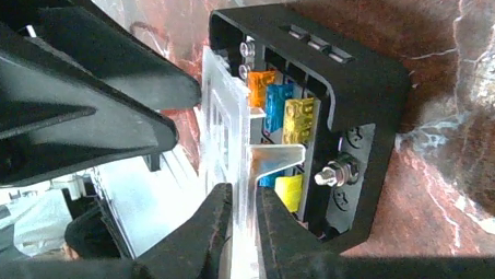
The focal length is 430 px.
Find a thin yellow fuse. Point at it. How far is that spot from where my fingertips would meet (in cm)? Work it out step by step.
Where the fingertips would meet: at (232, 192), depth ≈ 14.9 cm
Thin yellow fuse: at (297, 125), depth ≈ 15.3 cm
Ahead = object depth − fingertip depth = 15.3 − 14.9 = 0.4 cm
Right of the fingertips ≈ 2.3 cm
Down from the fingertips ≈ -2.3 cm
Total distance = √(ahead² + right² + down²) = √(0.4² + 2.3² + (-2.3)²) = 3.3 cm
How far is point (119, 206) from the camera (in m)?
0.822
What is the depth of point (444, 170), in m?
0.138
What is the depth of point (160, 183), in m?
0.491
